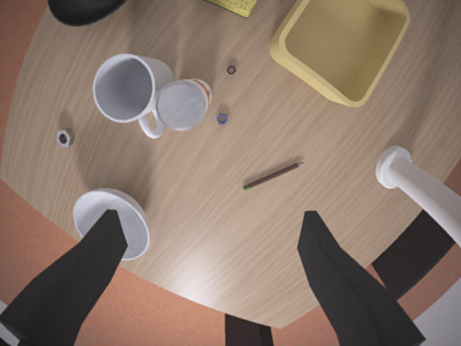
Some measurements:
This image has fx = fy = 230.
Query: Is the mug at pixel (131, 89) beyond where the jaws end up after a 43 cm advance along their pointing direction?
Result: No
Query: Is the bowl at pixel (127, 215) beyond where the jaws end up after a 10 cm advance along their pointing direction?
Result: Yes
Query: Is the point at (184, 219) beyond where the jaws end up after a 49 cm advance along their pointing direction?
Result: No
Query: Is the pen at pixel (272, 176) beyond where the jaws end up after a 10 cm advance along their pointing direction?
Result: Yes
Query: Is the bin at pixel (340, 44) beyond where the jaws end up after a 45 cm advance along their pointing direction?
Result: No
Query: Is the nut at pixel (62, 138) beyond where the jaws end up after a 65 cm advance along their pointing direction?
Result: No
